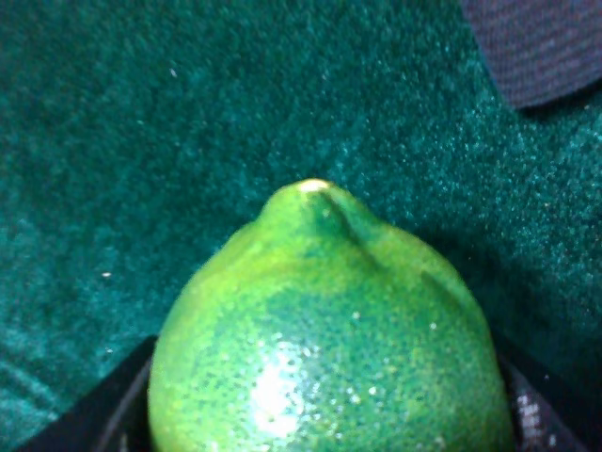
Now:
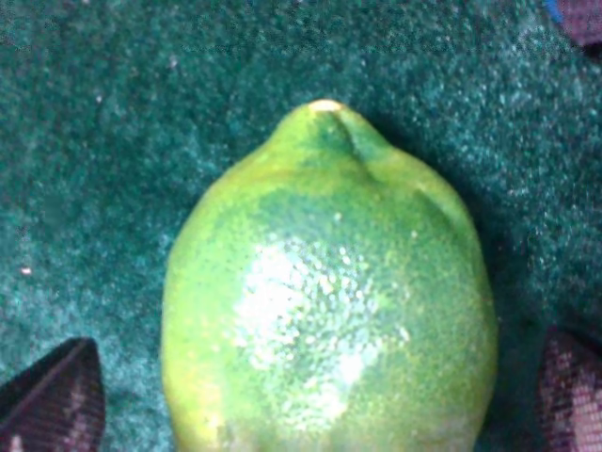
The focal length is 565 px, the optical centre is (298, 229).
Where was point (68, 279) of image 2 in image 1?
[138, 281]
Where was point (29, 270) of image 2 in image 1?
[109, 274]
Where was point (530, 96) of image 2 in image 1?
[486, 145]
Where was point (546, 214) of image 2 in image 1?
[502, 233]
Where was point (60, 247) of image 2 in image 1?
[135, 255]
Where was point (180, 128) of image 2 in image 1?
[233, 165]
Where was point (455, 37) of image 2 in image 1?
[432, 104]
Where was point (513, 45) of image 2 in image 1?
[472, 110]
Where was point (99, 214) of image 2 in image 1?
[167, 230]
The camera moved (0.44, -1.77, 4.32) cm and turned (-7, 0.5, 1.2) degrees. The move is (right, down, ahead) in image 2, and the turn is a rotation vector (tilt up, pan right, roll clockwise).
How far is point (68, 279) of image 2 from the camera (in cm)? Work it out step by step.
In image 1: (138, 281)
Lens distortion: small
Without the rotation = (138, 281) rotated by (7, -0.5, -1.2) degrees = (134, 215)
Disparity in x = 134 − 68 = 66 px
Pixels from centre = 134 − 298 = -164 px
Depth = (focal length × move right − pixels from centre × move ahead) ÷ disparity = (565 × 0.44 − (-164) × 4.32) ÷ 66 = (248.6 − (-708.48)) ÷ 66 = 957.08 ÷ 66 = 14.5 cm
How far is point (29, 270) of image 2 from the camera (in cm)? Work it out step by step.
In image 1: (109, 274)
Lens distortion: small
Without the rotation = (109, 274) rotated by (7, -0.5, -1.2) degrees = (104, 209)
Disparity in x = 104 − 29 = 75 px
Pixels from centre = 104 − 298 = -194 px
Depth = (focal length × move right − pixels from centre × move ahead) ÷ disparity = (565 × 0.44 − (-194) × 4.32) ÷ 75 = (248.6 − (-838.08)) ÷ 75 = 1086.68 ÷ 75 = 14.5 cm
